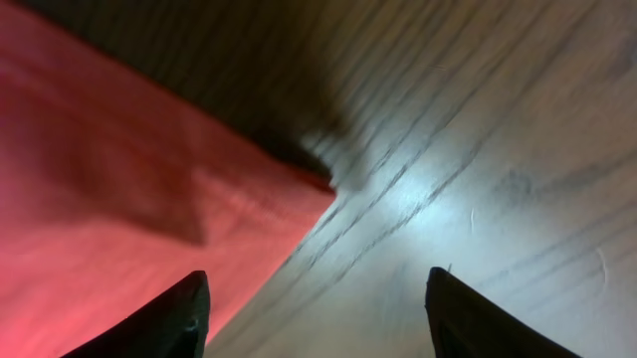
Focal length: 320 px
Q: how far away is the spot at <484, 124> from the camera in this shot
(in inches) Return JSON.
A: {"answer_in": 4.3}
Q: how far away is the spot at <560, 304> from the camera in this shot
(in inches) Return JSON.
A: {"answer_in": 6.2}
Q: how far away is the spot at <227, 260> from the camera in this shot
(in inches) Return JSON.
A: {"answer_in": 4.7}
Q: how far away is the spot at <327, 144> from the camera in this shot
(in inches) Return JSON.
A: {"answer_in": 4.2}
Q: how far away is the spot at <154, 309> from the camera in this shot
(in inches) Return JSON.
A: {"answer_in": 2.7}
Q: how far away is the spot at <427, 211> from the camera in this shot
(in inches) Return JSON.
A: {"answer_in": 4.9}
